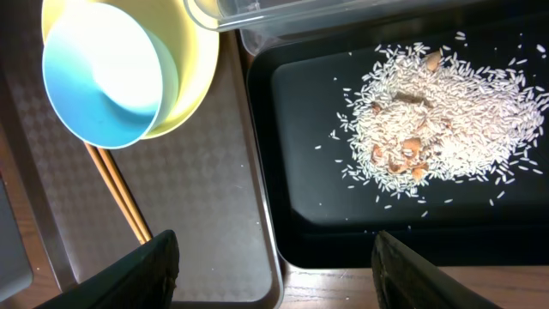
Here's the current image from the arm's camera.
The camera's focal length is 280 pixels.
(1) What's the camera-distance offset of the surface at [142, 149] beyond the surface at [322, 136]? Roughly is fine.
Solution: approximately 45 mm
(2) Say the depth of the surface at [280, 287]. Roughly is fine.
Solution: approximately 284 mm
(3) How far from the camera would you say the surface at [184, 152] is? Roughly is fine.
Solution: approximately 290 mm
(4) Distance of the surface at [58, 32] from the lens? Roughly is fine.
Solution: approximately 235 mm
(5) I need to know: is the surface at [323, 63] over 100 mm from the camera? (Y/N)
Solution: Y
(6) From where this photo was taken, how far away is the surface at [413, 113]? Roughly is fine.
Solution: approximately 221 mm
